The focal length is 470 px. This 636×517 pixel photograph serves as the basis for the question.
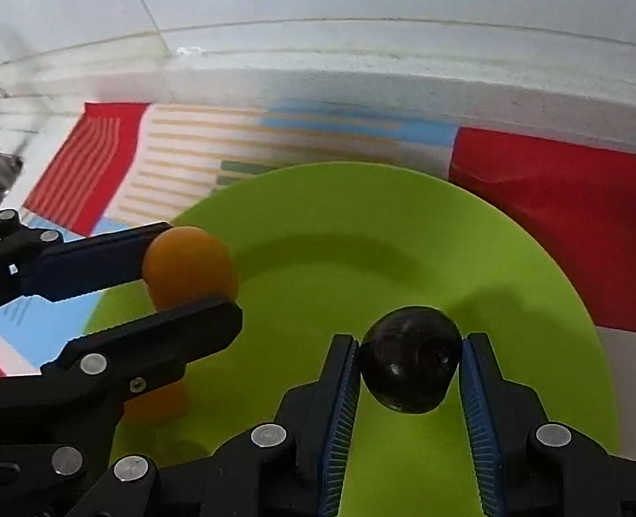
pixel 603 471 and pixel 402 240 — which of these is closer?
pixel 603 471

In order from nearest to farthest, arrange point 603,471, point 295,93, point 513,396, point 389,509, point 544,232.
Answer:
point 603,471 → point 513,396 → point 389,509 → point 544,232 → point 295,93

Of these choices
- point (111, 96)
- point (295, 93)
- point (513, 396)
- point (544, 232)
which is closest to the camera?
point (513, 396)

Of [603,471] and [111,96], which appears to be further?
[111,96]

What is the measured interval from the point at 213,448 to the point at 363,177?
12.7 cm

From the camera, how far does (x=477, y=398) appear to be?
9.0cm

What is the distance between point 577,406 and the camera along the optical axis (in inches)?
4.81

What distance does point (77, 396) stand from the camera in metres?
0.09

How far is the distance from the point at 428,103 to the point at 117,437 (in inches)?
7.93

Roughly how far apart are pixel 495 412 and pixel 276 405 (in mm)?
106

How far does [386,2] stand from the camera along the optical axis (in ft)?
0.58

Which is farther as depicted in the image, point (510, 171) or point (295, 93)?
point (295, 93)

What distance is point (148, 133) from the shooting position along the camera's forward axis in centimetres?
28.2

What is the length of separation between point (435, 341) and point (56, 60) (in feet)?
1.27

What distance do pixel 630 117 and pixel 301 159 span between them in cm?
15.3

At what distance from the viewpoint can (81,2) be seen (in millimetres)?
257

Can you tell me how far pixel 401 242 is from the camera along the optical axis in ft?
0.58

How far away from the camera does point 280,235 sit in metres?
0.20

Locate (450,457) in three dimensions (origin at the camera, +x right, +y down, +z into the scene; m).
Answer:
(0.041, 0.067, 0.140)

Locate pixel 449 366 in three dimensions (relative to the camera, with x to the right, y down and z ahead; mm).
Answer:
(33, 28, 113)

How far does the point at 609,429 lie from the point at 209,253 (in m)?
0.14

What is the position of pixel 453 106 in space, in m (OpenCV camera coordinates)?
(0.058, -0.067, 0.190)

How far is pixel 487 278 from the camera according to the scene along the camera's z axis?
0.16 metres
